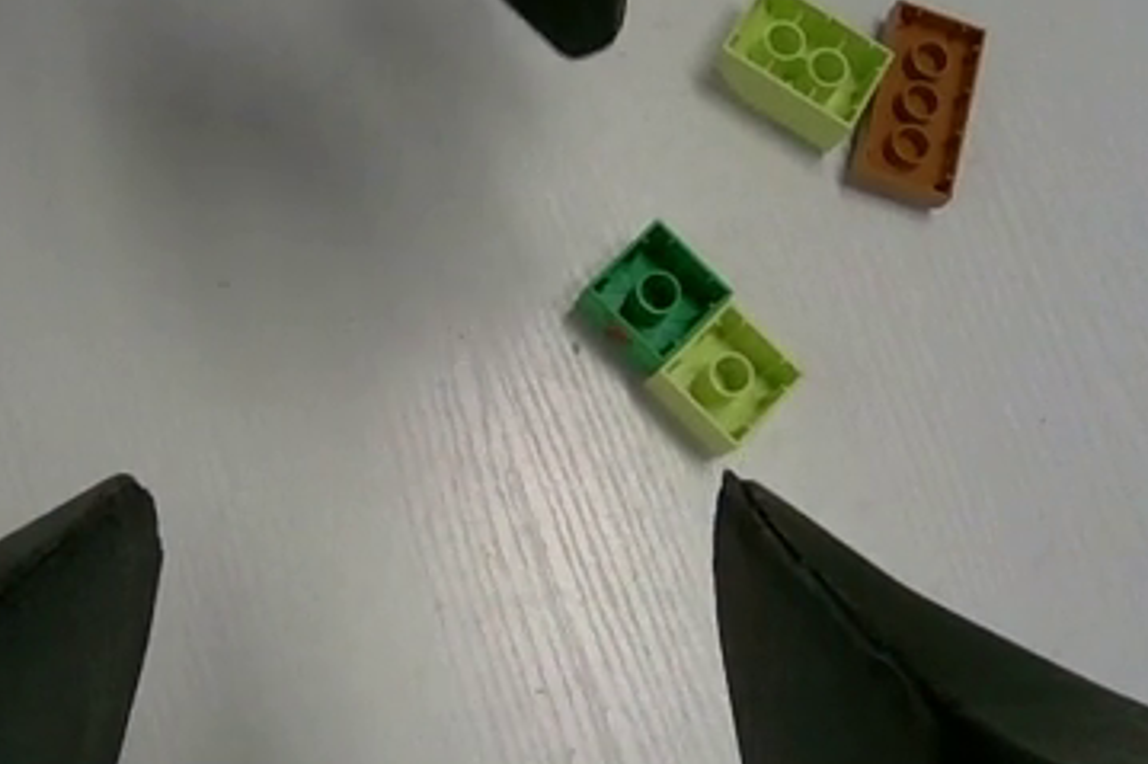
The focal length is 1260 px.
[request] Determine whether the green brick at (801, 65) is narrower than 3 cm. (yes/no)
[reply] no
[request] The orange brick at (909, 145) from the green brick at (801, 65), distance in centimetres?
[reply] 4.6
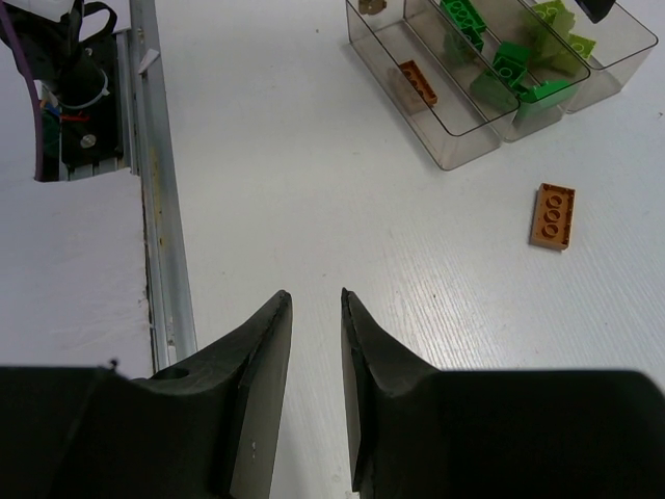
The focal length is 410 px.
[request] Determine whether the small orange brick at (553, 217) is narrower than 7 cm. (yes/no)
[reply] yes
